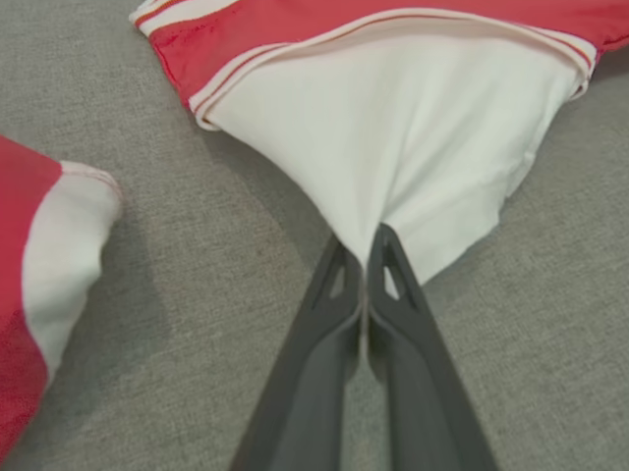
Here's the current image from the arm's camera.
Work out how far the white sleeve seen at (397,139) is from the camera's viewpoint.
Options: 5.3in | 2.4in
5.3in
Estimate the camera's range to the surface at (148,257).
Options: 6.3in | 3.3in
6.3in
7in — is the surface at (150,374) closer than that to the camera?
Options: Yes | No
Yes
